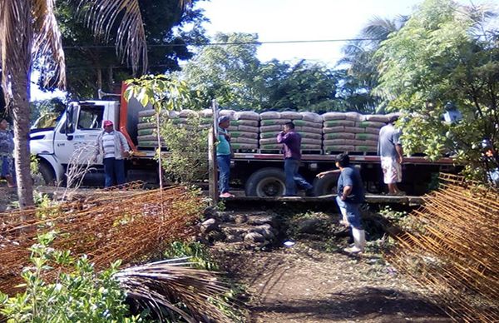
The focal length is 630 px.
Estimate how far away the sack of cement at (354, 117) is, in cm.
1307.8
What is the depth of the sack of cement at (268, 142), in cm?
1313.3
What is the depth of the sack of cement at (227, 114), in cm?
1306.2
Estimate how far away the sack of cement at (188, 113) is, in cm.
1258.6
